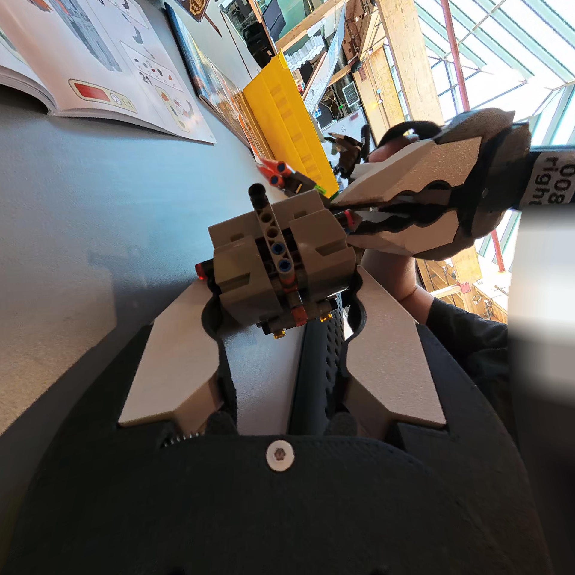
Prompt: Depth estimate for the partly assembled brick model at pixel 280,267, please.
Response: ~11.1 cm

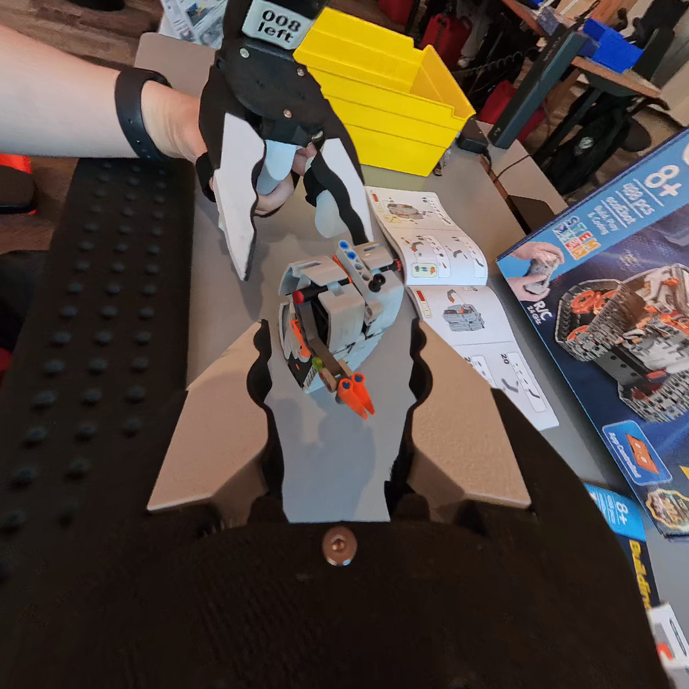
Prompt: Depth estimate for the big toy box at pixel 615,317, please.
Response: ~28.7 cm

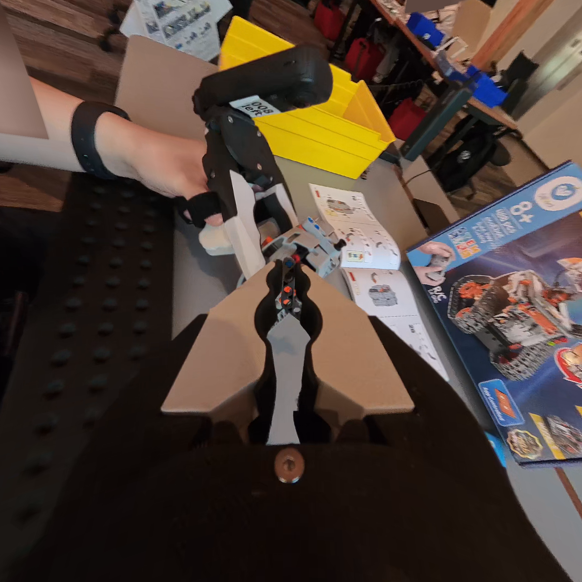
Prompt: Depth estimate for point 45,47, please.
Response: ~133.7 cm

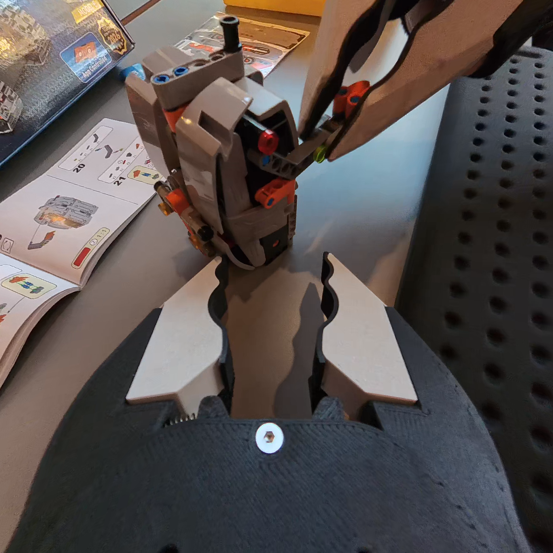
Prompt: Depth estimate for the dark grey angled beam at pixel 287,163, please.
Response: ~10.5 cm

